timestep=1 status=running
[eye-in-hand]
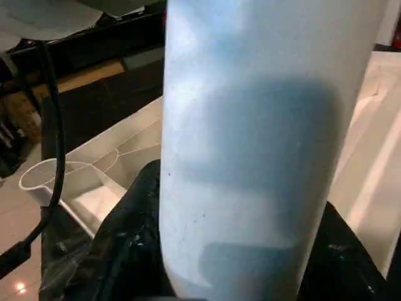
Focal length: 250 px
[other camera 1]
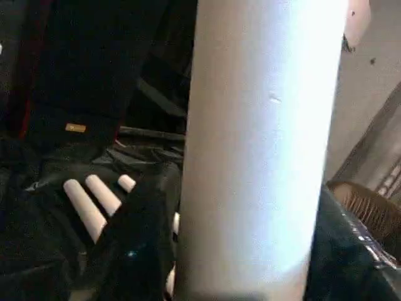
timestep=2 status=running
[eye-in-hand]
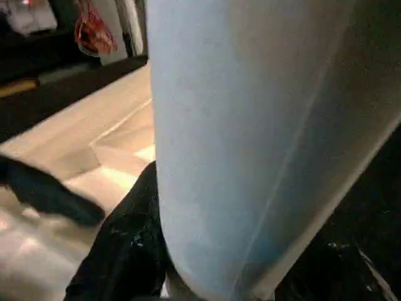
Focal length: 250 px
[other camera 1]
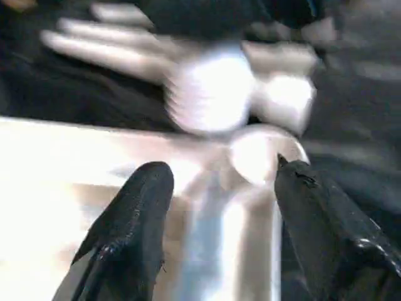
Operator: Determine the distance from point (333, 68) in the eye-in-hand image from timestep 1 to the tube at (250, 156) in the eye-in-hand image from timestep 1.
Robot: It comes to 22 mm.
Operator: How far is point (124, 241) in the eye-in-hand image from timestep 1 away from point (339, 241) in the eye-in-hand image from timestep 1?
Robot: Approximately 57 mm.
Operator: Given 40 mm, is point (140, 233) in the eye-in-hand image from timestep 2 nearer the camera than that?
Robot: No.
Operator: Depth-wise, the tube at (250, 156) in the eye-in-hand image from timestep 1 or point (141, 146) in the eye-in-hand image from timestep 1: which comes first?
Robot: I'd say the tube at (250, 156) in the eye-in-hand image from timestep 1.
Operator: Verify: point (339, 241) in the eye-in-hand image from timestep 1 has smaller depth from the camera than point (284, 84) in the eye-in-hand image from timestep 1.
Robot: No.
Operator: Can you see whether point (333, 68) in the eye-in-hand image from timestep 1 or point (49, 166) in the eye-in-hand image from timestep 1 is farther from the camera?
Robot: The farther one is point (49, 166) in the eye-in-hand image from timestep 1.
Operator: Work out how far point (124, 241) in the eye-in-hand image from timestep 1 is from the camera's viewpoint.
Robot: The depth is 63 mm.
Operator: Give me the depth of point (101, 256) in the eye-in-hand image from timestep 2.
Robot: Roughly 64 mm.
